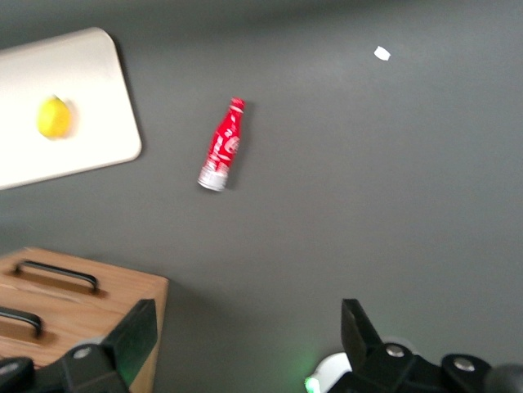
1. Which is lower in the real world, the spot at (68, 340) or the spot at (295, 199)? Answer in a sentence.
The spot at (295, 199) is lower.
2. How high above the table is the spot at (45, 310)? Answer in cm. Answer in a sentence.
Its height is 20.8 cm.
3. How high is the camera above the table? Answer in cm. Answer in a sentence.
It's 67.4 cm up.
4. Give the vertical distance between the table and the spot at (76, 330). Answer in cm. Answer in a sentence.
It's 23.9 cm up.
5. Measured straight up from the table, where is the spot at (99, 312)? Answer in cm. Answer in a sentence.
It's 18.3 cm up.
